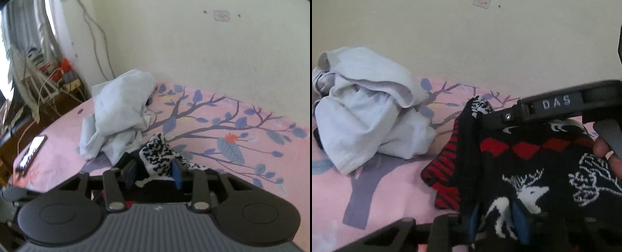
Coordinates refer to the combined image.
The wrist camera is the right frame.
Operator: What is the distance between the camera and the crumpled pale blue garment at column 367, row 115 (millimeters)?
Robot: 191 mm.
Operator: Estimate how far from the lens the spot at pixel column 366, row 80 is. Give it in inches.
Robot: 7.7 in.
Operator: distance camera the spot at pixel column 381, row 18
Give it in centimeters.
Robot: 37.9 cm.
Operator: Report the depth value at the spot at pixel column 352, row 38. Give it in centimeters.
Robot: 38.9 cm.
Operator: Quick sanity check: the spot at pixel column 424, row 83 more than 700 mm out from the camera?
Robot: No.
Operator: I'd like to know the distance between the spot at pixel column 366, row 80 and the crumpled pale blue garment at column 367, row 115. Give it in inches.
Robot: 1.5 in.
